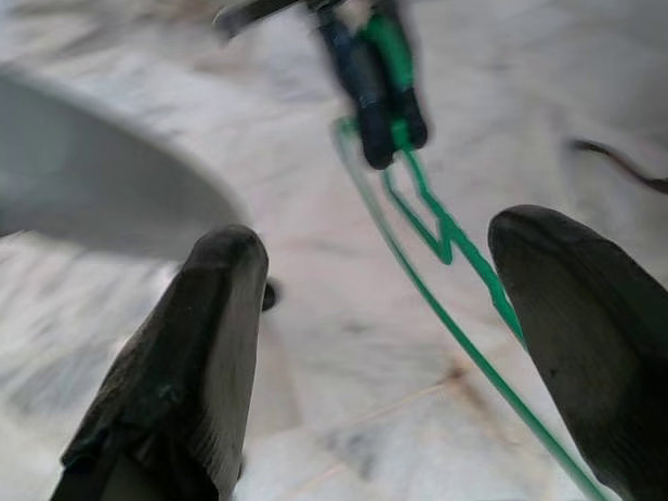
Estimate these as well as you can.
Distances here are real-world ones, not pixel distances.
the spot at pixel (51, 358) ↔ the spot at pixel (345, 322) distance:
568 millimeters
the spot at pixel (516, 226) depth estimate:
90 millimeters
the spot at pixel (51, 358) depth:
826 millimeters
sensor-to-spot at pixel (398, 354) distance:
855 millimeters
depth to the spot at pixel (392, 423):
808 millimeters
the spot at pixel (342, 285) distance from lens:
888 millimeters
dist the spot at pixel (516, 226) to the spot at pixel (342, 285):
802 millimeters
